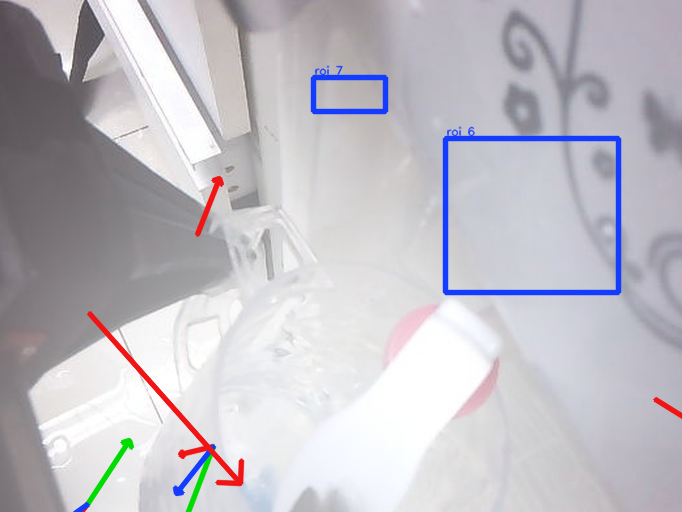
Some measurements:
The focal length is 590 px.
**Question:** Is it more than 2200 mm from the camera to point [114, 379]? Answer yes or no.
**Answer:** No

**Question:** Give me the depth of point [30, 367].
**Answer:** Point [30, 367] appears at a camera distance of 105 mm.

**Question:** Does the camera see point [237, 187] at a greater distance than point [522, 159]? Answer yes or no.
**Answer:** Yes

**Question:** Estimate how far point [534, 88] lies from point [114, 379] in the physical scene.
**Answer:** Between point [114, 379] and point [534, 88], the distance is 1041 mm.

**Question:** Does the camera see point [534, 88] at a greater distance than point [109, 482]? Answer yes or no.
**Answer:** No

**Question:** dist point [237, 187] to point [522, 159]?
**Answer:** Straight-line distance, point [237, 187] to point [522, 159]: 421 mm.

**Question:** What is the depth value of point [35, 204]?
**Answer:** The range from the camera to point [35, 204] is 98 mm.

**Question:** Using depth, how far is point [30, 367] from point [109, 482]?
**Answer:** Point [109, 482] lies at a distance from point [30, 367] of about 994 mm.

